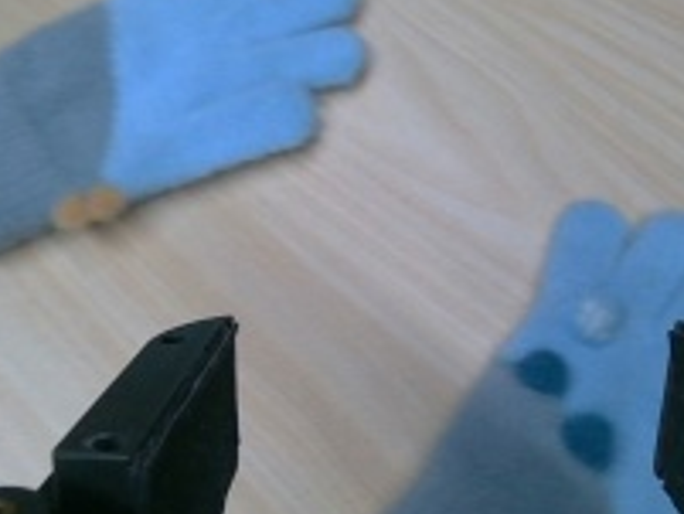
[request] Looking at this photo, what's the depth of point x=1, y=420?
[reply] About 20.1cm.
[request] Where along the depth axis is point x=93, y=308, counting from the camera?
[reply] It's roughly 21.1cm from the lens.
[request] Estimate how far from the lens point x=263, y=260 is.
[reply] 21.0cm or so.
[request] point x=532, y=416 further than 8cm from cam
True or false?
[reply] True
